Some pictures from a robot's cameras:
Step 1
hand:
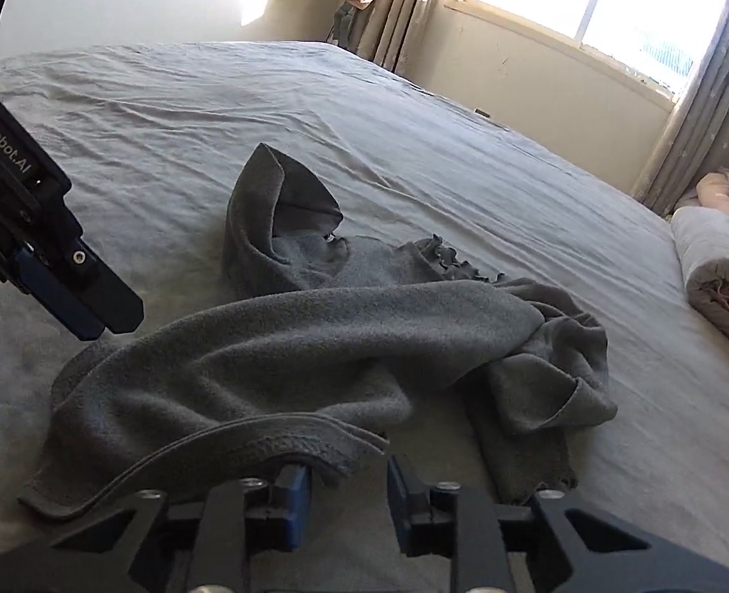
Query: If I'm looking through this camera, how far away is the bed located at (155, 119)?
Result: Approx. 59.3 centimeters.
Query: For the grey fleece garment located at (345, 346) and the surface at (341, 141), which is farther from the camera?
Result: The surface at (341, 141).
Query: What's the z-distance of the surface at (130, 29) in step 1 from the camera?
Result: Approx. 149.4 centimeters.
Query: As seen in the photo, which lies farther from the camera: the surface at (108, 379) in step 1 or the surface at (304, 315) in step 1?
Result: The surface at (304, 315) in step 1.
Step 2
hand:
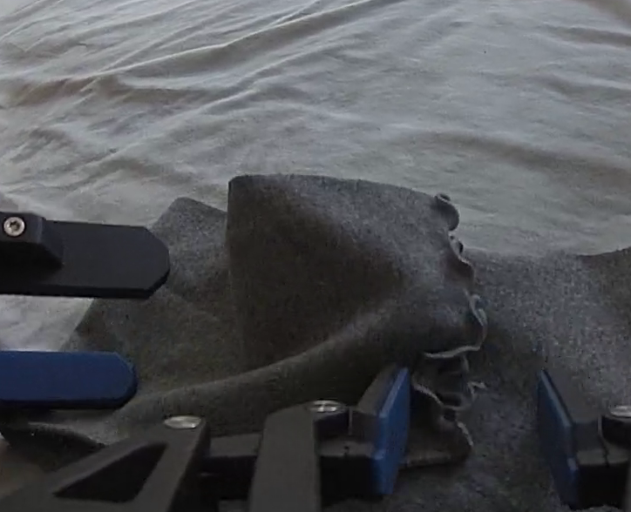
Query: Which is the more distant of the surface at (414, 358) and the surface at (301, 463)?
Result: The surface at (414, 358).
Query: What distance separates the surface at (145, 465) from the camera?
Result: Approx. 8.6 centimeters.
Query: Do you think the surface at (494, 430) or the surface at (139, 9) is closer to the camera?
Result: The surface at (494, 430).
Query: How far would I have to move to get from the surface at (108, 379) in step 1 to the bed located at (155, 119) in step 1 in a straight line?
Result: Approx. 54.9 centimeters.
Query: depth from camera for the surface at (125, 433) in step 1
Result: Approx. 15.8 centimeters.
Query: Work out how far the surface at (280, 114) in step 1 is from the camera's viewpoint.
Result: Approx. 76.4 centimeters.
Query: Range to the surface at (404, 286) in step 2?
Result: Approx. 17.2 centimeters.
